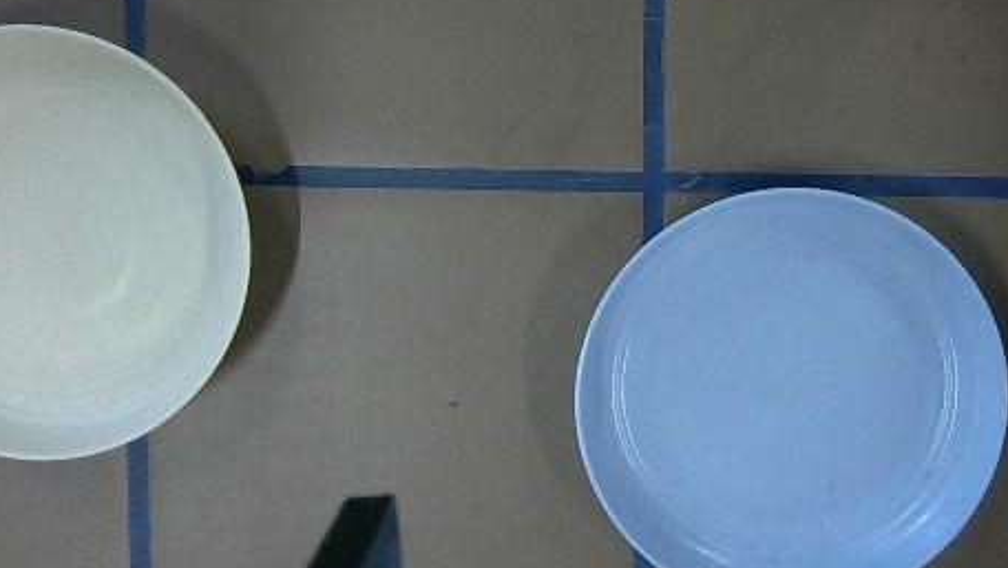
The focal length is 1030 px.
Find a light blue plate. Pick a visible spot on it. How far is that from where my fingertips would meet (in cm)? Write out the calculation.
Where the fingertips would meet: pixel (706, 516), depth ~ 16.0 cm
Light blue plate: pixel (790, 401), depth ~ 49.8 cm
Forward = object depth - fingertip depth = 49.8 - 16.0 = 33.8 cm
Right of the fingertips ~ 6.6 cm
Down from the fingertips ~ 6.6 cm
Total distance = sqrt(forward**2 + right**2 + down**2) = sqrt(33.8**2 + 6.6**2 + 6.6**2) = 35.1 cm
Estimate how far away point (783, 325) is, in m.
0.493
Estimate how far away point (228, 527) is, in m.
0.506
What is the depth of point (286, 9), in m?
0.487
